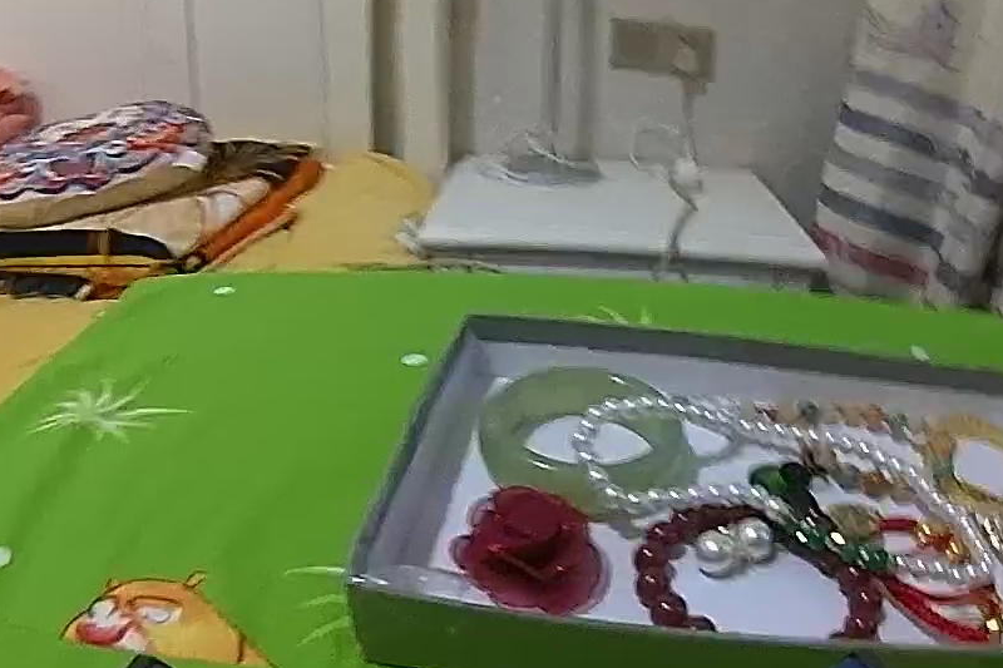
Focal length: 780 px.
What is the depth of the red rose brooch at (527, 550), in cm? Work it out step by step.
Real span ≈ 4.7 cm
Opposite edges: (470, 515), (599, 595)
Span in pixels = sqrt((599 - 470)^2 + (595 - 515)^2) = 152 px
Depth = focal length * real span / span in pixels = 780 * 4.7 / 152 = 24.1 cm
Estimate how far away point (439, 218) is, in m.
1.003
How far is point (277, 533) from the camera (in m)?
0.264
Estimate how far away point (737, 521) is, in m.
0.260
